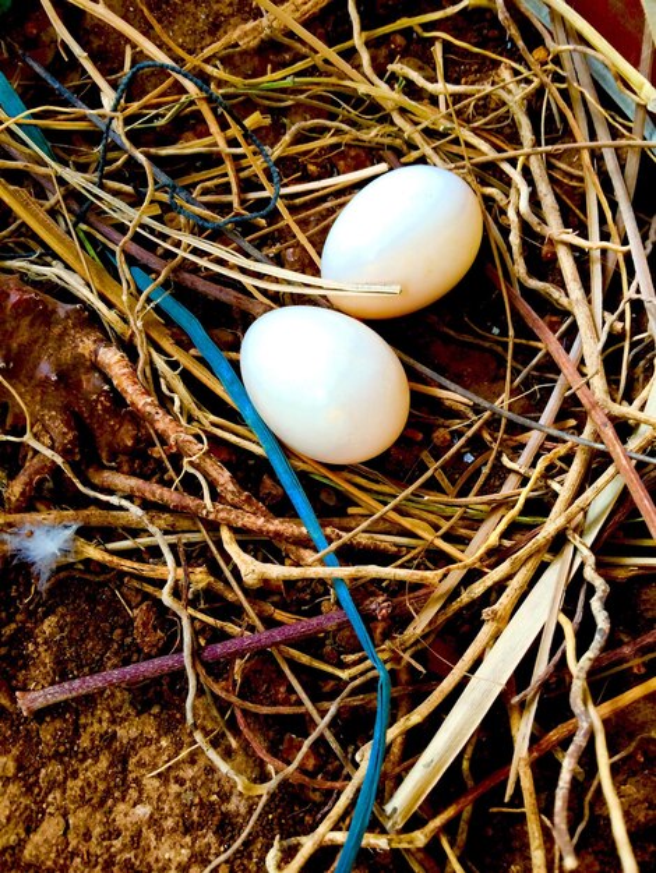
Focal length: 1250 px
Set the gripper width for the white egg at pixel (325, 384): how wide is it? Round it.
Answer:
Probably around 3 cm.
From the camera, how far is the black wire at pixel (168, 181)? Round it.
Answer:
Depth: 27 cm.
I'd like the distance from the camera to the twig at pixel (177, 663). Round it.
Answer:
26 cm from the camera.
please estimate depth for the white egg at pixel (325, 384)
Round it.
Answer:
The white egg at pixel (325, 384) sits about 25 cm away.
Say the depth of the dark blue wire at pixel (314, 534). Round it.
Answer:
26 cm.
